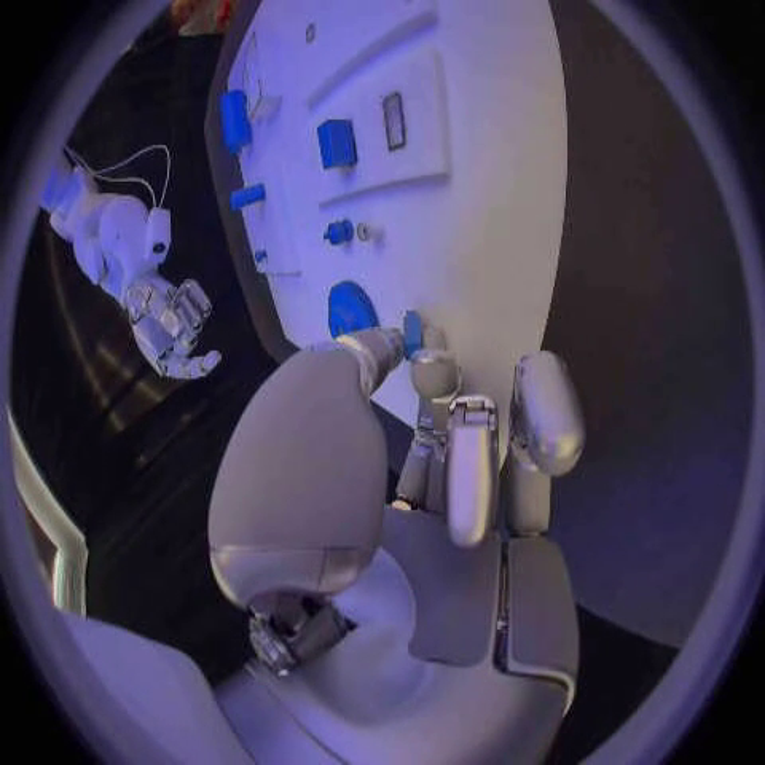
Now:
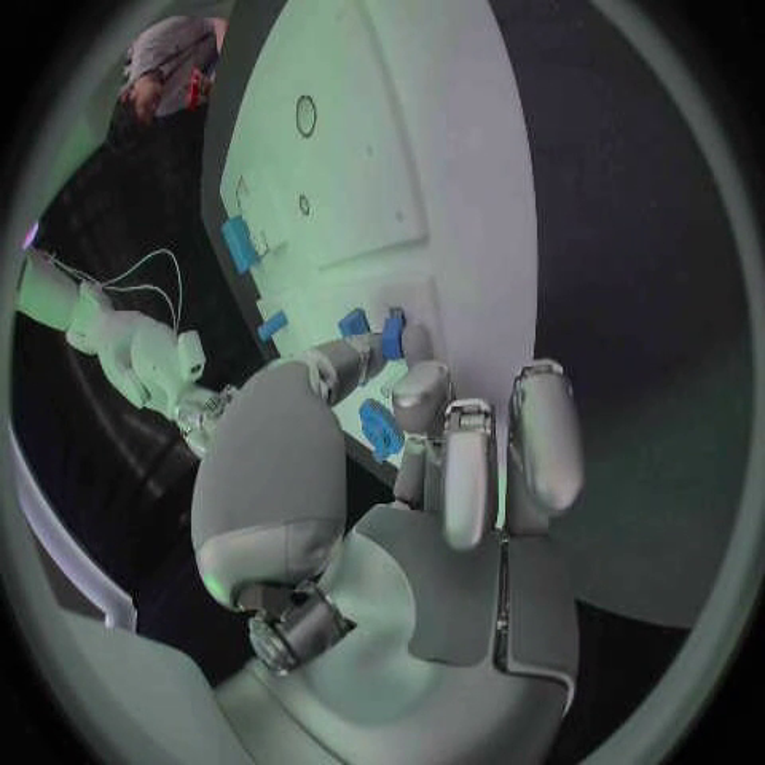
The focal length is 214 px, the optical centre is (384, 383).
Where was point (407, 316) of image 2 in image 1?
[404, 106]
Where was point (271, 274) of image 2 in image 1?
[260, 150]
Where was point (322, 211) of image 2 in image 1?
[329, 33]
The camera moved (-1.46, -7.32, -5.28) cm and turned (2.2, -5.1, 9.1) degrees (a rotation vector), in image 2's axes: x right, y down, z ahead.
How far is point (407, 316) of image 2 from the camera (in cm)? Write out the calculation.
In image 1: (404, 106)
Lens distortion: too large to triangulate
Estimated depth ≈ 12.7 cm
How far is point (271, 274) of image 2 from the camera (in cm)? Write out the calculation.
In image 1: (260, 150)
Lens distortion: too large to triangulate
Estimated depth ≈ 24.0 cm
